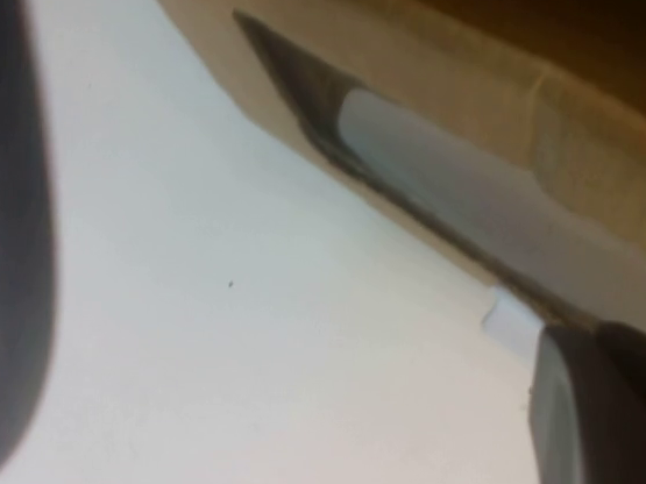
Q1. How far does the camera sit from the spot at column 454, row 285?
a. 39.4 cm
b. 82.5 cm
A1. a

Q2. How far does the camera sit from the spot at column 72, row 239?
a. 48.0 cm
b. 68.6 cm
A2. a

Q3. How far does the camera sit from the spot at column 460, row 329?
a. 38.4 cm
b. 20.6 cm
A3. a

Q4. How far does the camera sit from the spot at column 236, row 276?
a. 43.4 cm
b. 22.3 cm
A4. a

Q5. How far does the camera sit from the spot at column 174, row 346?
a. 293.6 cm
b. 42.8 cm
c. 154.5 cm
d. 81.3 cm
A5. b

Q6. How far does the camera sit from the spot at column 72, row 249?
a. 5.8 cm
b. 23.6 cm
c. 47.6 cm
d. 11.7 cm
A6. c

